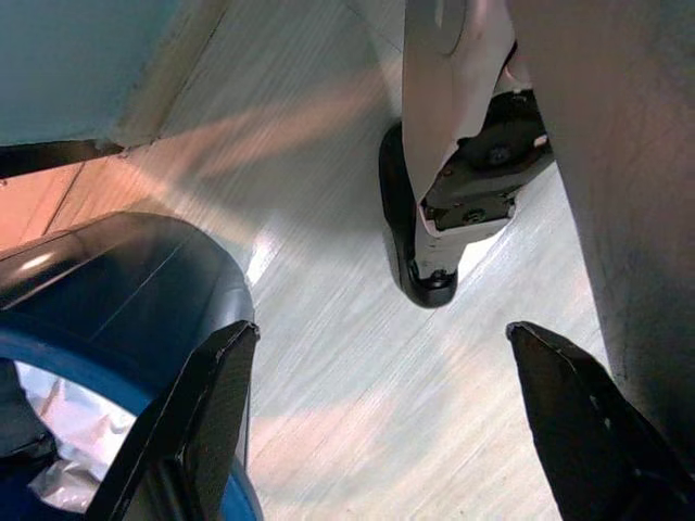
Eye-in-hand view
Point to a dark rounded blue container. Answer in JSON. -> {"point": [121, 316]}
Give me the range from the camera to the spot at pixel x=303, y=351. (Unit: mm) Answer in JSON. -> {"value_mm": 559}
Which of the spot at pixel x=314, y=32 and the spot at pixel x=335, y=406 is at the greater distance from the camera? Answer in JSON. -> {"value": "spot at pixel x=335, y=406"}
